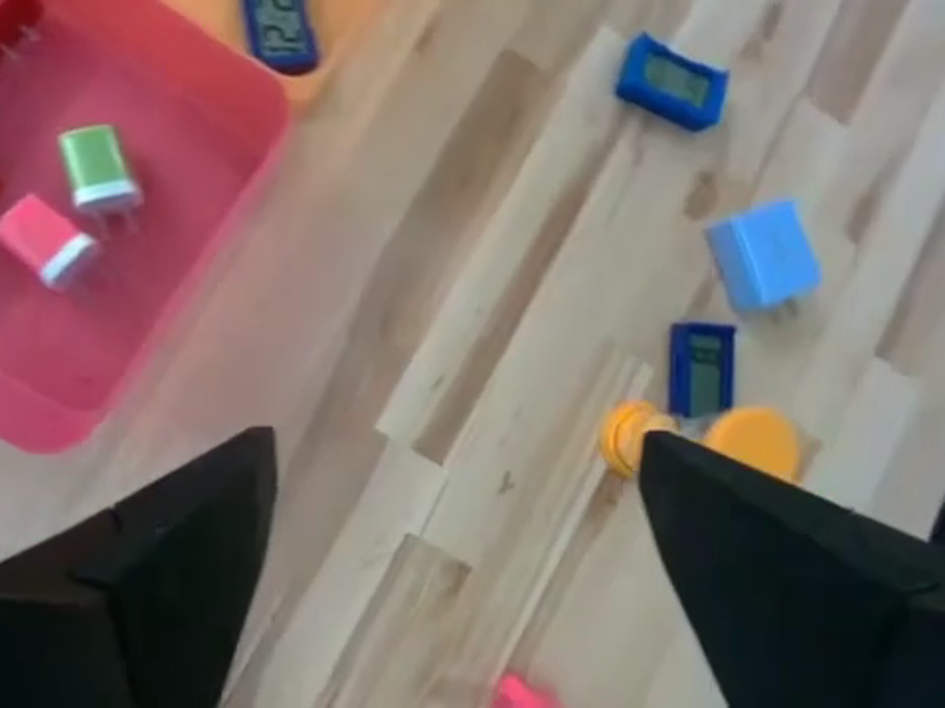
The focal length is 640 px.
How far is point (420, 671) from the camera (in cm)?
34.9
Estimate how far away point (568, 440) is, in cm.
37.0
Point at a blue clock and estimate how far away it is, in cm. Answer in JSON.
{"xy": [675, 86], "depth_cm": 37.8}
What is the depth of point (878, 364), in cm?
41.5
